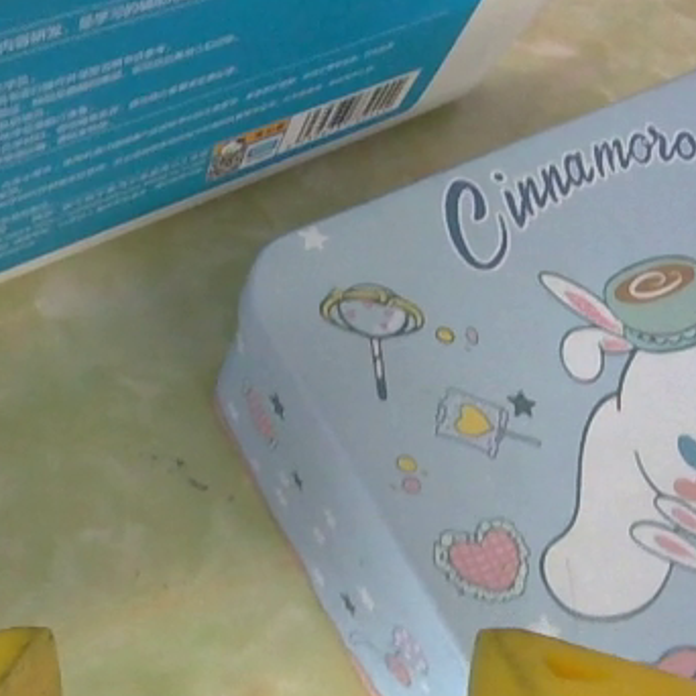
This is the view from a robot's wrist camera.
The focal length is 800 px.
Question: how far is the blue-lidded box located at x=572, y=389 off the gripper centerline, left or right? No need to be exact. Answer in a sentence.
Answer: The lateral offset of the blue-lidded box located at x=572, y=389 from the gripper fingertips is 7cm right.

Question: Along the gripper's forward direction, how far do the fingertips have left to the blue-lidded box located at x=572, y=389? No need to be exact. Answer in a sentence.
Answer: For the fingertips to be even with the blue-lidded box located at x=572, y=389, the arm must advance 8cm.

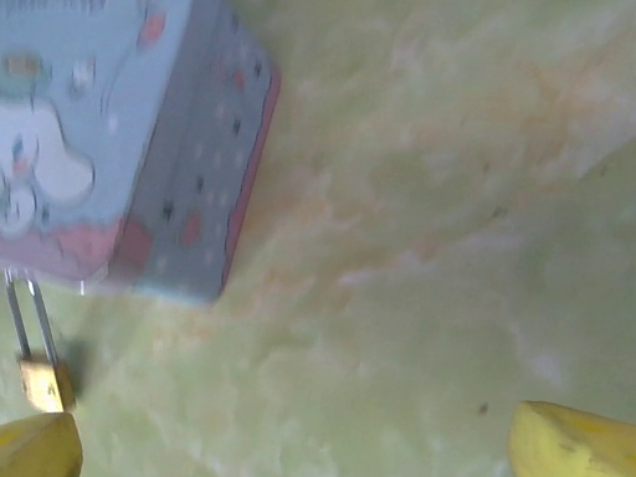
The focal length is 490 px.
Question: how far is the brass padlock off the gripper centerline, left or right? No need to be exact. Answer in a sentence.
Answer: The lateral offset of the brass padlock from the gripper fingertips is 12cm left.

Question: Along the gripper's forward direction, how far do the fingertips have left to the blue-lidded box located at x=75, y=136? No need to be exact. Answer in a sentence.
Answer: For the fingertips to be even with the blue-lidded box located at x=75, y=136, the arm must advance 11cm.

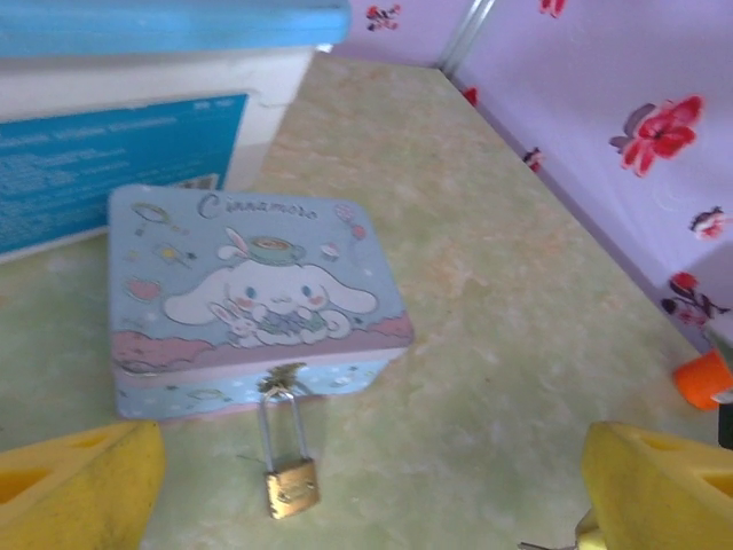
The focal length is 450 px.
Question: how far is the padlock off the gripper centerline, left or right? No need to be exact. Answer in a sentence.
Answer: The lateral offset of the padlock from the gripper fingertips is 5cm left.

Question: Along the gripper's forward direction, how far do the fingertips have left to the padlock? No need to be exact. Answer in a sentence.
Answer: For the fingertips to be even with the padlock, the arm must advance 10cm.

